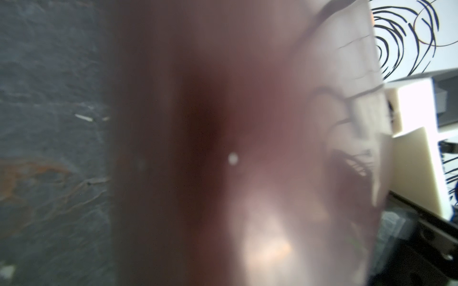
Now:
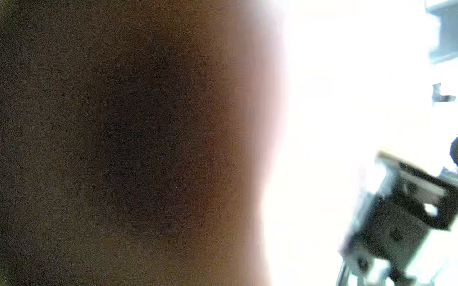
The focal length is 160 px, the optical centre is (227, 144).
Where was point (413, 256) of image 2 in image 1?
out of view
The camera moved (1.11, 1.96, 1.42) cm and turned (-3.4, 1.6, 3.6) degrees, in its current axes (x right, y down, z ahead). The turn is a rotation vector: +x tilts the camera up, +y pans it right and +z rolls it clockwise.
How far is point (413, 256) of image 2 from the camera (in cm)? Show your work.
Match in image 1: out of view, so can't triangulate
Estimated depth ≈ 7.6 cm
